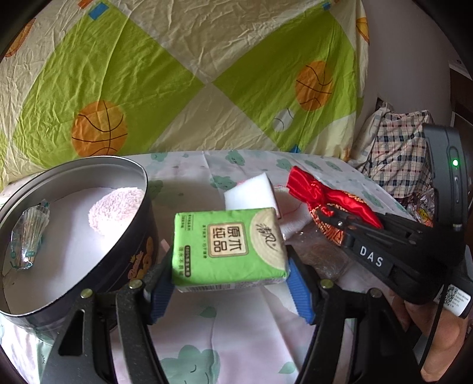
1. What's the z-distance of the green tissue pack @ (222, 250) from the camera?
9.8 cm.
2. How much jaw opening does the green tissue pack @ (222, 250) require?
6.5 cm.
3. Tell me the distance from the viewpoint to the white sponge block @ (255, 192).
19.8 cm.
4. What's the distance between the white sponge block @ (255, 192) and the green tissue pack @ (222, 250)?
11.1 cm.
